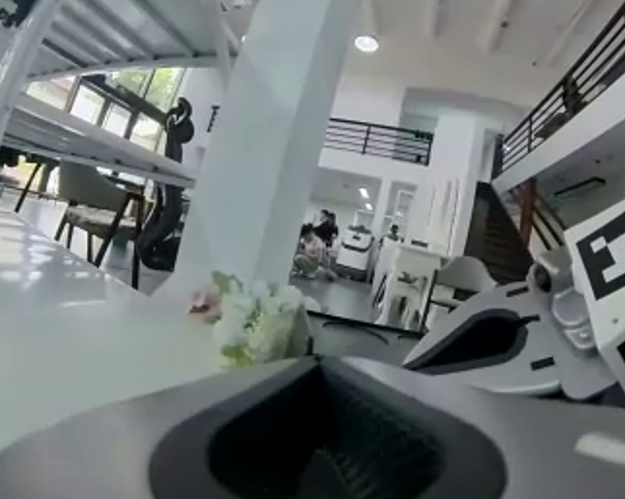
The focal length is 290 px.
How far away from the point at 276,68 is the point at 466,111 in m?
6.569

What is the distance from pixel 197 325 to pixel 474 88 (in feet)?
22.852

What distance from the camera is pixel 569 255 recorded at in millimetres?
147

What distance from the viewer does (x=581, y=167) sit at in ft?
10.171

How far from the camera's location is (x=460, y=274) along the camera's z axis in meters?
2.214

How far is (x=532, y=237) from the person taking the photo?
13.012 ft

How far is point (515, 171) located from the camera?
14.646 ft

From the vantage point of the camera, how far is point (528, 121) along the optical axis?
443.7cm

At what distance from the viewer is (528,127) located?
4462mm

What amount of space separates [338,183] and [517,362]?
19.686 feet

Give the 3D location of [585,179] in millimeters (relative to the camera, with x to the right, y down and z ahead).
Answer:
(4161, -953, 3402)

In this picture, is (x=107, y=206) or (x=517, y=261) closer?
(x=107, y=206)

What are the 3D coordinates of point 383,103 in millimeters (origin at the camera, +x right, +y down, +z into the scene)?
(1584, -3224, 5911)

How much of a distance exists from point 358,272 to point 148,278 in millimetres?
4089

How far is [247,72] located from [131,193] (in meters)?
0.949

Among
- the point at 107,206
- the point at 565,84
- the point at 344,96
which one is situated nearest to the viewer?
the point at 107,206

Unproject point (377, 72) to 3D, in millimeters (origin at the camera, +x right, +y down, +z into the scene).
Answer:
(1480, -3983, 5820)

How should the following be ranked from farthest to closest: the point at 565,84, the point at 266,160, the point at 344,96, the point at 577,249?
the point at 344,96, the point at 565,84, the point at 266,160, the point at 577,249

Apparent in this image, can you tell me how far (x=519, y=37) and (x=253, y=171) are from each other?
7.172 metres

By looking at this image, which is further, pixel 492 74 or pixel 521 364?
pixel 492 74

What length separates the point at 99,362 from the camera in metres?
0.254

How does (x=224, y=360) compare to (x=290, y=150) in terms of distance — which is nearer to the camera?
(x=224, y=360)

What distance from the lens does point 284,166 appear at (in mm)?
621
